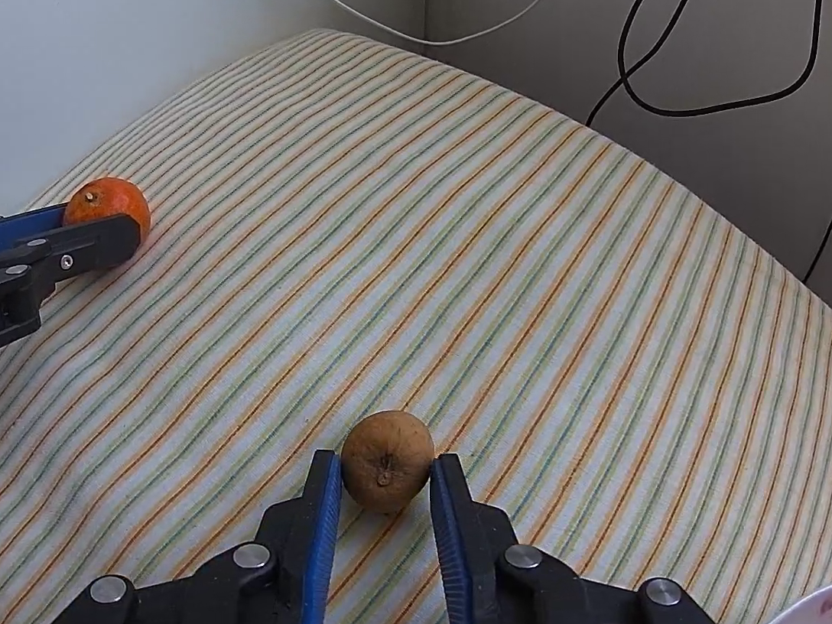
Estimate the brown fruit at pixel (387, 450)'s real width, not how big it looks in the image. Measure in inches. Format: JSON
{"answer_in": 1.0}

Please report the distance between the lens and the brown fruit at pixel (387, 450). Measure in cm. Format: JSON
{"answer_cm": 11.7}

